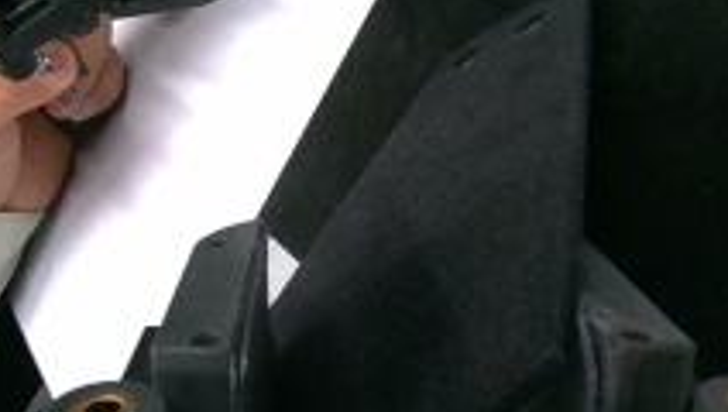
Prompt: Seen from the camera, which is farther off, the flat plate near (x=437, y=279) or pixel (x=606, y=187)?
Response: pixel (x=606, y=187)

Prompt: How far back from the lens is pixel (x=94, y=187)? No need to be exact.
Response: approximately 31cm

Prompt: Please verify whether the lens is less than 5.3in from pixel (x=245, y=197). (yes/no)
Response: no

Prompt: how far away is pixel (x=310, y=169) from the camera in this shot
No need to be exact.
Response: approximately 22cm

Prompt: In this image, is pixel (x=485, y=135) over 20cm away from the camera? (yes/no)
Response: no

